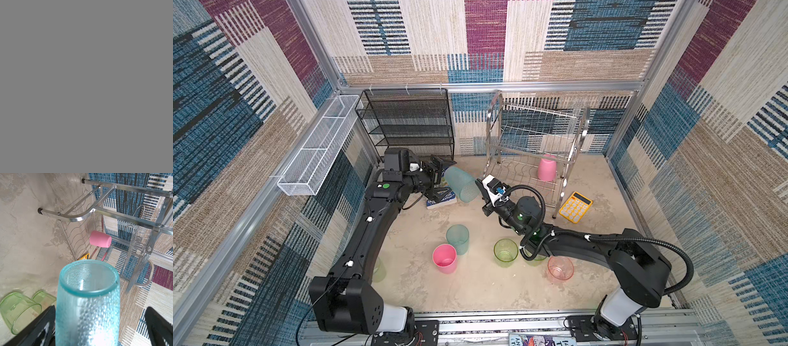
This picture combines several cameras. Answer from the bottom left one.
fingers to the pink cup at (100, 238) how far
I need it in cm. Use a full sentence.
The distance from the fingertips to the pink cup at (100, 238) is 42.8 centimetres.

